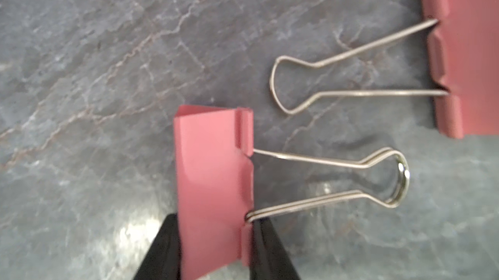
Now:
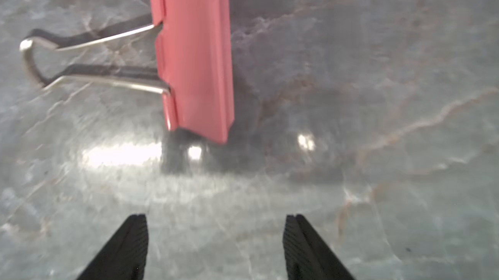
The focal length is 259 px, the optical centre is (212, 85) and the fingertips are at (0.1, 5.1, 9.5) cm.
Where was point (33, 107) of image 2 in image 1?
[270, 138]
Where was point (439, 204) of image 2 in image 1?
out of view
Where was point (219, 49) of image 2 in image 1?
out of view
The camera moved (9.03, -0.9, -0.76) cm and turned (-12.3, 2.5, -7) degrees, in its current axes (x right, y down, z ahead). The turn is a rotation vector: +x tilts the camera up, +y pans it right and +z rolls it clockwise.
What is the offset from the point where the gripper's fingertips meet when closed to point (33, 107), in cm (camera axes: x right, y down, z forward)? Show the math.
In image 1: (270, 138)
Lens distortion: small
Without the rotation = (270, 138) rotated by (12.3, -2.5, 7) degrees = (254, 87)
Parallax in x = 254 - 33 = 221 px
Pixels from centre = 254 - 212 = 42 px
Depth = (focal length * move right - pixels from centre * move ahead) / parallax = (259 * 9.03 - 42 * (-0.76)) / 221 = (2338.77 - (-31.92)) / 221 = 2370.69 / 221 = 10.7 cm
Right of the camera = (x - centre x) * depth / focal length = (33 - 212) * 10.7 / 259 = -7.4 cm
Down from the camera = (y - centre y) * depth / focal length = (107 - 85) * 10.7 / 259 = 0.9 cm
Offset = (right, down, depth) - fingertips = (-7.4, 0.9, 10.7) - (0.1, 5.1, 9.5) = (-7.5, -4.2, 1.2) cm
Is that point where the fingertips would close? no
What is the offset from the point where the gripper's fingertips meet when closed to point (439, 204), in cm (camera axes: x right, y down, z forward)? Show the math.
In image 1: out of view, so can't triangulate
Estimated depth: about 11.1 cm
Right of the camera: about 9.7 cm
Down from the camera: about 4.8 cm
Offset = (right, down, depth) - fingertips = (9.7, 4.8, 11.1) - (0.1, 5.1, 9.5) = (9.6, -0.3, 1.6) cm
Is that point where the fingertips would close? no
